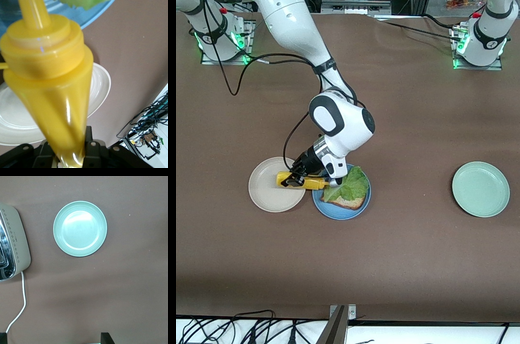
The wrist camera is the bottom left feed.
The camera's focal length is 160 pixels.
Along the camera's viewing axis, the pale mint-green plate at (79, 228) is 598 millimeters out.
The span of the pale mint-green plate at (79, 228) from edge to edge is 199 millimeters.
